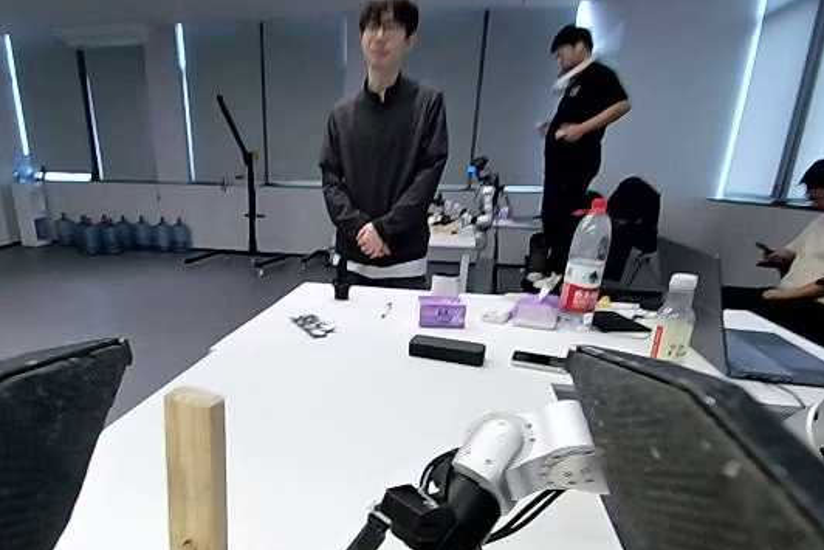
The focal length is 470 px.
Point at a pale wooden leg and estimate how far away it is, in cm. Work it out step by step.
Location: (195, 412)
Edges: (170, 535), (227, 533)
Size in pixels = √((227 - 170)² + (535 - 533)²) = 57 px
True size ≈ 3.4 cm
Distance from the camera = focal length × true size / size in pixels = 470 × 3.4 / 57 = 28.0 cm
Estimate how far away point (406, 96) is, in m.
1.510
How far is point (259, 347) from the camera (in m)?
1.034
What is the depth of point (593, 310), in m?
1.263
